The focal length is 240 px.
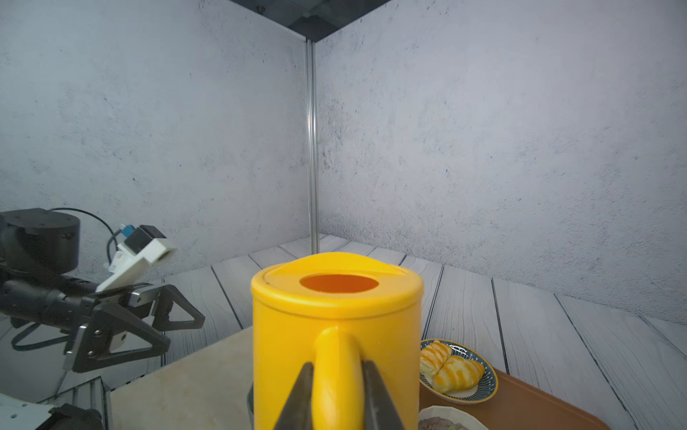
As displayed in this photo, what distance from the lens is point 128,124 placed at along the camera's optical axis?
21.36 inches

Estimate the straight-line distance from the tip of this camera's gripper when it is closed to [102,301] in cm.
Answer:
28.4

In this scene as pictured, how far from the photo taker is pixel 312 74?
82.9cm

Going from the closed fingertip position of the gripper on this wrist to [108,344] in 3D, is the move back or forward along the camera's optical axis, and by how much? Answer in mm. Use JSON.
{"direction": "forward", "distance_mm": 150}

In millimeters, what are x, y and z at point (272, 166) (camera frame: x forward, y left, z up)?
(835, 231, 202)

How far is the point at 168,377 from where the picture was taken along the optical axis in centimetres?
35.2

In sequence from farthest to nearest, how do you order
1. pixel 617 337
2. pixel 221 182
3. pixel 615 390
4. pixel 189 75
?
pixel 221 182
pixel 189 75
pixel 617 337
pixel 615 390

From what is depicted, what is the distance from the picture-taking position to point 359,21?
742 millimetres

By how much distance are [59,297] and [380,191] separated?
2.497ft

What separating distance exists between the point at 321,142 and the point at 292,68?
0.253 metres

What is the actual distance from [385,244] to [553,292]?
0.472 m

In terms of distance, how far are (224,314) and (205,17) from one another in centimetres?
69.2

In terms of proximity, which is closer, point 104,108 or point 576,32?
point 576,32

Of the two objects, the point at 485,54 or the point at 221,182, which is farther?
the point at 221,182

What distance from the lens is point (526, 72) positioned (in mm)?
516

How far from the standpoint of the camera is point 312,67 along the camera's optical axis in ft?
2.704

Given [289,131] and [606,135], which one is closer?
[606,135]

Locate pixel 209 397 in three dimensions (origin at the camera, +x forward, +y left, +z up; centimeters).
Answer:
(32.9, 17.8, -21.5)

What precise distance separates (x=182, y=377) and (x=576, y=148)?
810mm

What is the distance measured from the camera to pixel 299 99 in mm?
869

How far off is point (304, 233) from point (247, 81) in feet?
1.756

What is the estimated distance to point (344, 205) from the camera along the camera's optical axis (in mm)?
976

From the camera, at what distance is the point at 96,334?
237 mm

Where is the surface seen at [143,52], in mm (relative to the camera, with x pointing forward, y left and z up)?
(540, 438, 371)

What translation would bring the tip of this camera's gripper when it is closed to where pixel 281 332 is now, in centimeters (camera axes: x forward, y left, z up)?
(0.3, 2.4, 1.1)

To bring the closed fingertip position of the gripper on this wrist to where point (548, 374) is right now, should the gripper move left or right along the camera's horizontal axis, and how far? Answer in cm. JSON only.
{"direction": "right", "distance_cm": 33.7}

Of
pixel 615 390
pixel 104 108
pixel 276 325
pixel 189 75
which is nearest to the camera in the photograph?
pixel 276 325
